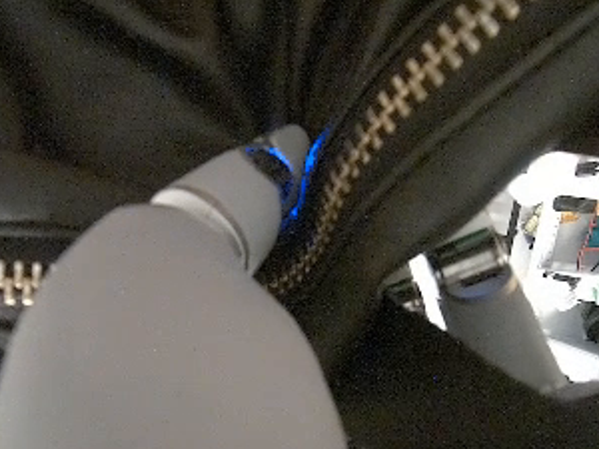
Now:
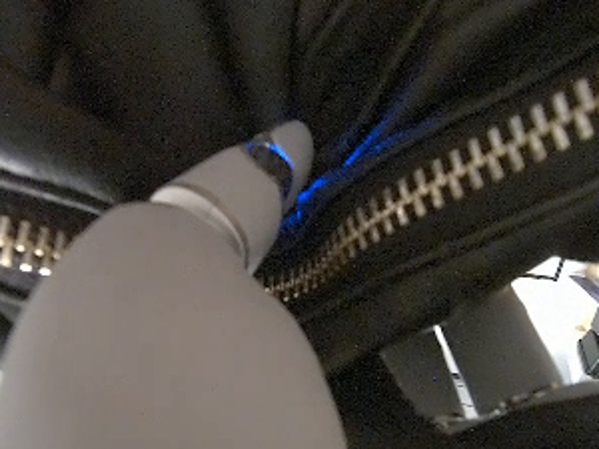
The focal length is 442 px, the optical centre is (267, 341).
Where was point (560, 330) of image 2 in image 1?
out of view
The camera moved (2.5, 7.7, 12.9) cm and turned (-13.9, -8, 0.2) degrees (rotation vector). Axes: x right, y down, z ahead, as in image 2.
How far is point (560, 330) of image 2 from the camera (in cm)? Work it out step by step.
In image 1: out of view, so can't triangulate
Depth ≈ 235.9 cm
